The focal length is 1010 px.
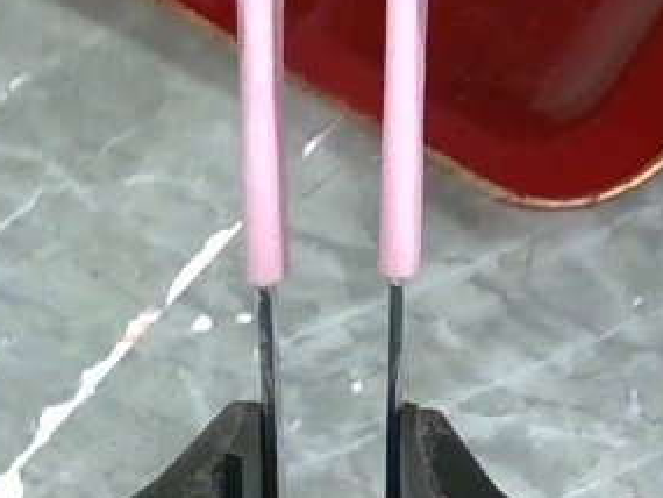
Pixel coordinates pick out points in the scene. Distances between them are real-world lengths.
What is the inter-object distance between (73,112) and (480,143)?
7.9 centimetres

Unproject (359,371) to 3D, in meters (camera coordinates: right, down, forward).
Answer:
(0.006, 0.027, 0.217)

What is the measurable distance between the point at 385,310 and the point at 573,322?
0.042 metres

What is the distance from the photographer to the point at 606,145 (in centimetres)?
19.5

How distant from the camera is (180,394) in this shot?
215 mm

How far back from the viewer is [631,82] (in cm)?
19.9

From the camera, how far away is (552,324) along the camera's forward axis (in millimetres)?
218

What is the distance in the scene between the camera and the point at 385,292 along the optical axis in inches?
8.34

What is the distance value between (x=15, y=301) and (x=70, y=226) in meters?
0.020

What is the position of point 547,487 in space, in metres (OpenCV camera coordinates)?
(0.051, 0.056, 0.231)

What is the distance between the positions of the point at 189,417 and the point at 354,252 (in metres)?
0.051

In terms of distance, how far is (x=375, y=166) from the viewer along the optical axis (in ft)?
0.668

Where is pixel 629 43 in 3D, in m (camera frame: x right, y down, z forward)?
(0.059, -0.040, 0.198)

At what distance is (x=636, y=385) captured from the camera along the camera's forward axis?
225mm

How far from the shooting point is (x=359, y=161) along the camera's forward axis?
0.203m

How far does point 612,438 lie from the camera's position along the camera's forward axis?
229 millimetres

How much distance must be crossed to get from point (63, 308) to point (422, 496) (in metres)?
0.124
